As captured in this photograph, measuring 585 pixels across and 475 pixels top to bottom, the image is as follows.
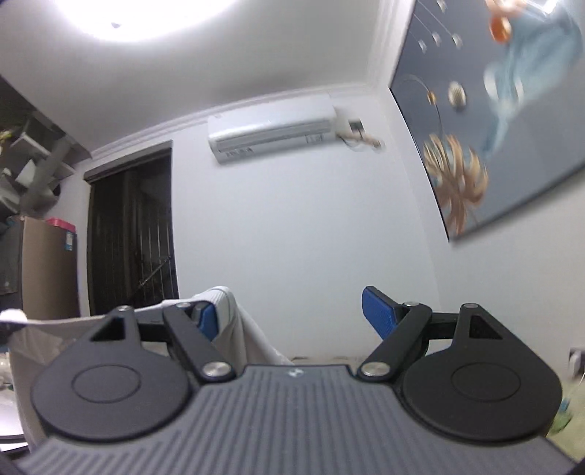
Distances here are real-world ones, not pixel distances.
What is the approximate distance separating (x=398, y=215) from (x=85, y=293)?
2355mm

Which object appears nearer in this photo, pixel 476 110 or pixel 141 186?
pixel 476 110

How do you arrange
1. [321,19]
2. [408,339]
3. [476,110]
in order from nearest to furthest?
[408,339] → [476,110] → [321,19]

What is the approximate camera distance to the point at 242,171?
1.695 meters

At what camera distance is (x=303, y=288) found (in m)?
1.500

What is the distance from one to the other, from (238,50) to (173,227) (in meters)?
1.167

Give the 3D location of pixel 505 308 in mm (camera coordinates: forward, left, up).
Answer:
(819, -832, -331)

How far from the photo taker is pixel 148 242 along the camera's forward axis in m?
1.738

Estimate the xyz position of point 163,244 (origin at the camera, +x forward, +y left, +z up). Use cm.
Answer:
(170.4, 92.0, -12.5)

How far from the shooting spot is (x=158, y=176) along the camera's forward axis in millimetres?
1837

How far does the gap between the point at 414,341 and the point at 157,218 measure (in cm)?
199.5

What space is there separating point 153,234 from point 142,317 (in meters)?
1.930

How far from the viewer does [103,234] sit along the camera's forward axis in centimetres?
177.3

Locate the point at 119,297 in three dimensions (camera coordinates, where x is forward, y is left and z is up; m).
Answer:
(1.629, 1.304, -0.518)

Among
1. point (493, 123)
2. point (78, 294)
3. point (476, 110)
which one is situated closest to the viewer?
point (493, 123)

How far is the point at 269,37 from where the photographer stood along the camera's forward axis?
1265mm

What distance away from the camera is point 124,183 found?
1850 mm

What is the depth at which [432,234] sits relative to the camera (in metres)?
1.425

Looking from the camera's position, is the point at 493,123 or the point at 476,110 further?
the point at 476,110

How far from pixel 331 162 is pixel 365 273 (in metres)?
0.717

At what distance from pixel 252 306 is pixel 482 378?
5.022 feet

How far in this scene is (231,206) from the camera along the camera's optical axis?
164.1 centimetres
